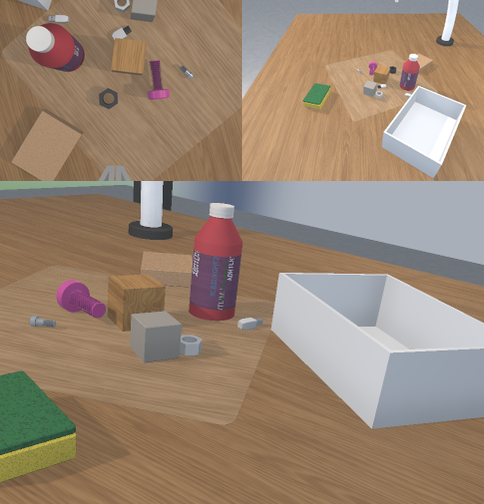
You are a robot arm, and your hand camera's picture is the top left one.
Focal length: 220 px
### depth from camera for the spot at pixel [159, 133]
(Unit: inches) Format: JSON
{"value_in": 16.1}

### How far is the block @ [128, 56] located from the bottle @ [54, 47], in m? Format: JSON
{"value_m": 0.119}

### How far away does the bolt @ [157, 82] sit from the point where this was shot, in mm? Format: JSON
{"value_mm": 382}

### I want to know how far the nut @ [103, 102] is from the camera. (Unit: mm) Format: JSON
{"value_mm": 392}

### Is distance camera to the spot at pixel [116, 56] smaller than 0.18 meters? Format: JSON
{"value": false}

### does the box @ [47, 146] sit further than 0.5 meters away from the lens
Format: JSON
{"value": false}

